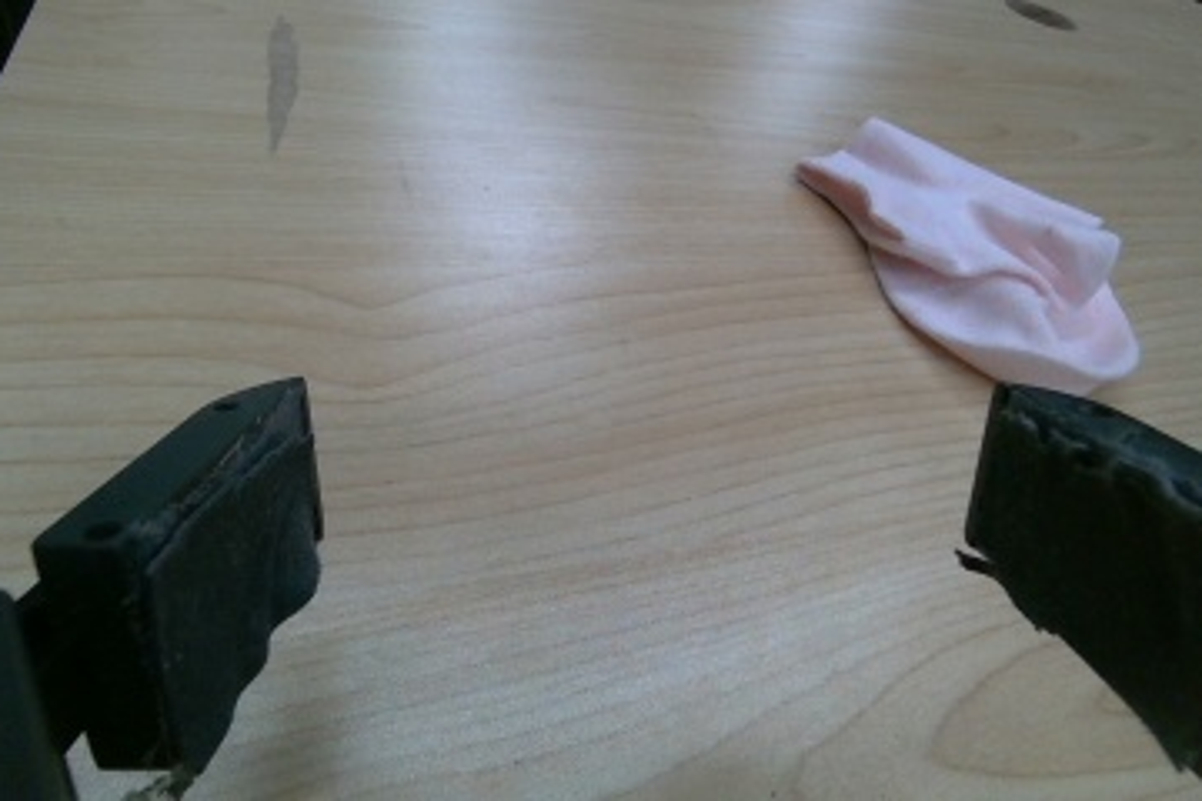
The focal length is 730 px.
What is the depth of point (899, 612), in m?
0.139
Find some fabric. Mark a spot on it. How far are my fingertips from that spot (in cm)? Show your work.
Where the fingertips would meet: at (633, 448), depth ≈ 11.4 cm
Fabric: at (989, 258), depth ≈ 20.7 cm
Forward = object depth − fingertip depth = 20.7 − 11.4 = 9.3 cm
Right of the fingertips ≈ 11.1 cm
Down from the fingertips ≈ -4.8 cm
Total distance = √(forward² + right² + down²) = √(9.3² + 11.1² + (-4.8)²) = 15.3 cm
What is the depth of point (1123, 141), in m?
0.344
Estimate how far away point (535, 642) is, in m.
0.121
